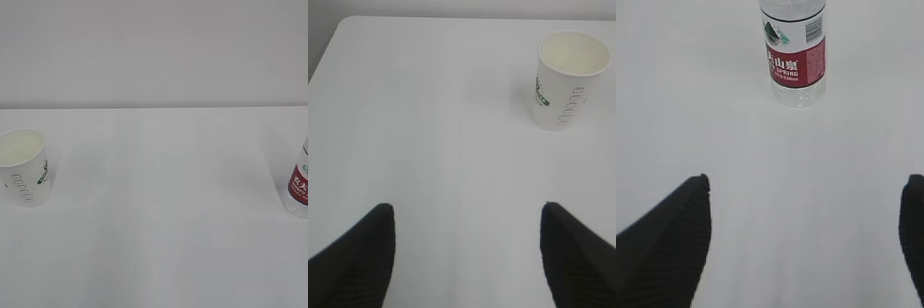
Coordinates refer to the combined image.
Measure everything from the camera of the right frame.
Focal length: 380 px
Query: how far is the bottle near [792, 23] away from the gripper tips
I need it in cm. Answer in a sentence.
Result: The separation between the fingertips and the bottle near [792, 23] measures 24 centimeters.
